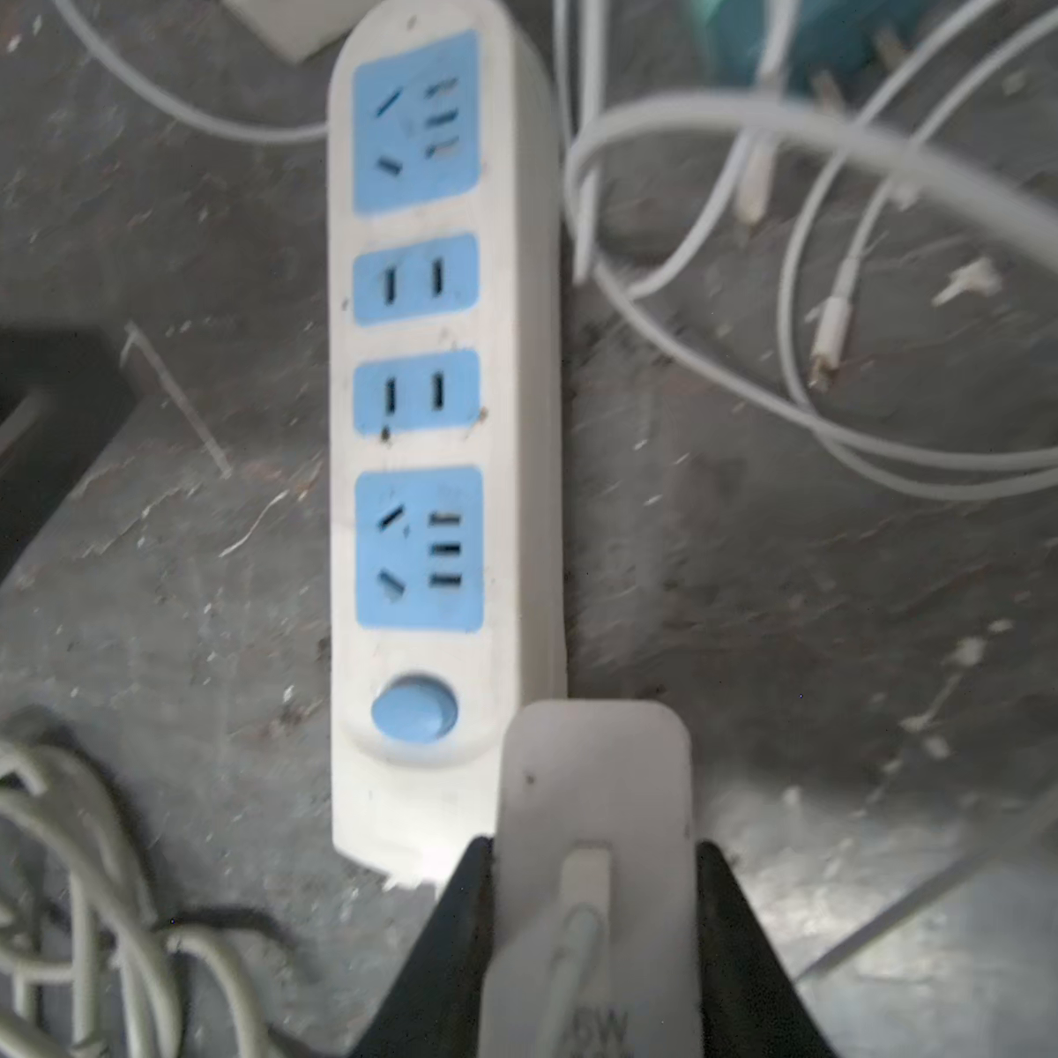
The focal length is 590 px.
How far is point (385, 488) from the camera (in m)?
0.136
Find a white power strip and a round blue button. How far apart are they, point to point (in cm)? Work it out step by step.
White power strip: at (443, 134), depth ≈ 13.2 cm
Round blue button: at (414, 711), depth ≈ 13.0 cm
Difference across the image ≈ 12.0 cm
Depth difference = 13.2 − 13.0 = 0.2 cm
Straight-line distance = √(difference across the image² + depth difference²) = √(12.0² + 0.2²) = 12.0 cm
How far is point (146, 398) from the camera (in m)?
0.203
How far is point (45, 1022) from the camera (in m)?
0.218
